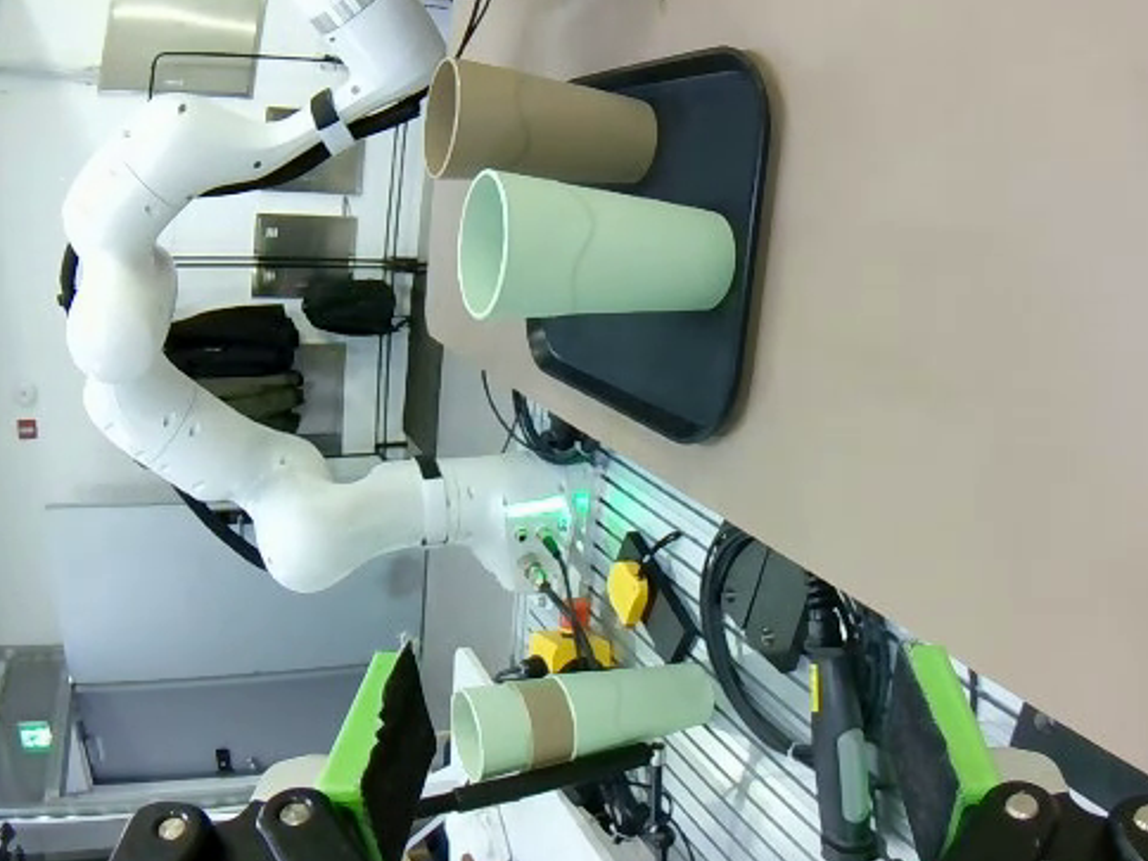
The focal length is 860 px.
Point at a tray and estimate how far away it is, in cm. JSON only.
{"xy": [667, 371], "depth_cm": 61.0}
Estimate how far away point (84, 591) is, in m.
3.928
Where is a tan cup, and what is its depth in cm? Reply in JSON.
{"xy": [494, 117], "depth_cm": 54.1}
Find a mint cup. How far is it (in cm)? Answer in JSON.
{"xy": [551, 247], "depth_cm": 46.0}
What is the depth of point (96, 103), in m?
3.363
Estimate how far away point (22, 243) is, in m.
3.384
